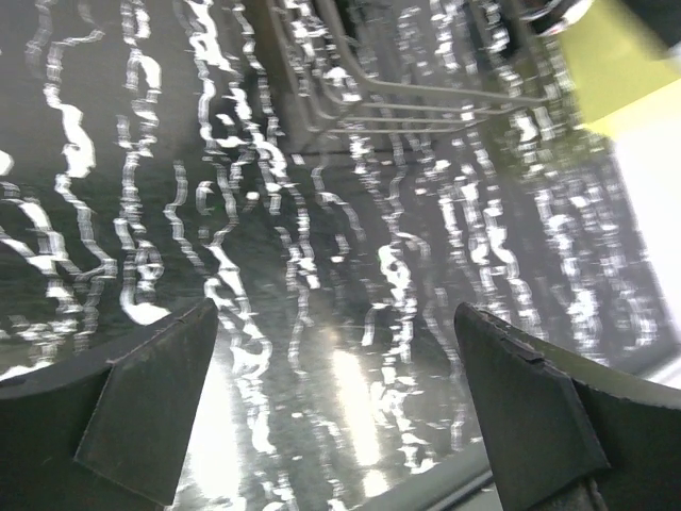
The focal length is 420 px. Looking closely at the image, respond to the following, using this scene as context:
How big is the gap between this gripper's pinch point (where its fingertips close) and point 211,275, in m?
0.183

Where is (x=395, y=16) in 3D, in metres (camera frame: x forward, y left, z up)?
(0.496, -0.064, 0.293)

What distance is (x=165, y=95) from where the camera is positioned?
32.0cm

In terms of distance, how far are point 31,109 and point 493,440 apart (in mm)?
326

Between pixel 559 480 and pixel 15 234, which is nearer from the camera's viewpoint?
pixel 559 480

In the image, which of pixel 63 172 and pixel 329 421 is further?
pixel 329 421

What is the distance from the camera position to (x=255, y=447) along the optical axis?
29.3cm

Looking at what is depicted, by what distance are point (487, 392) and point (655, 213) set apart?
837 mm

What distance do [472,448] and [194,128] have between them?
382 millimetres

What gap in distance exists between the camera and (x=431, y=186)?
1.496ft

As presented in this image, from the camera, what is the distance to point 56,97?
27.9 cm

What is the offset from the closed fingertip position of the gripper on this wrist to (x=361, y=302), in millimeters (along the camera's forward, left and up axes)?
(221, -19, -19)

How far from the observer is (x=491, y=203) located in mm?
507

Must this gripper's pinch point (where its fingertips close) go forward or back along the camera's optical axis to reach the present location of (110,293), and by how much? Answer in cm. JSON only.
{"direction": "forward", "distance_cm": 11.9}

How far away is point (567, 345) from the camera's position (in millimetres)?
520

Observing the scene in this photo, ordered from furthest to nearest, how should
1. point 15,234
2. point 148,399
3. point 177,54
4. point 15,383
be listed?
point 177,54
point 15,234
point 148,399
point 15,383

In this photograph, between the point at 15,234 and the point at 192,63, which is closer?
the point at 15,234

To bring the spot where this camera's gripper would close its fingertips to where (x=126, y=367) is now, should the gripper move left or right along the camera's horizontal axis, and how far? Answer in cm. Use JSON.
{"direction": "left", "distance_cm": 4.3}

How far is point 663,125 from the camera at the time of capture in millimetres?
710

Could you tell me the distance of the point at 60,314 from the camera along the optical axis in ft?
0.824

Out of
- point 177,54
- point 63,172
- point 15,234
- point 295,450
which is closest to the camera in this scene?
point 15,234

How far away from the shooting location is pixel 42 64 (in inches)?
10.99

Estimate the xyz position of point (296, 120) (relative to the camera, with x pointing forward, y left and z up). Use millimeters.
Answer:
(380, 42, 127)

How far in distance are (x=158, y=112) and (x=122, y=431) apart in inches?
11.33

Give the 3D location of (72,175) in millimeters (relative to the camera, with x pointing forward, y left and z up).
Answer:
(273, 179, 56)

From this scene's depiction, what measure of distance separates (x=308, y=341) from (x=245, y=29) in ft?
0.935

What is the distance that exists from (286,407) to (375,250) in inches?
6.36
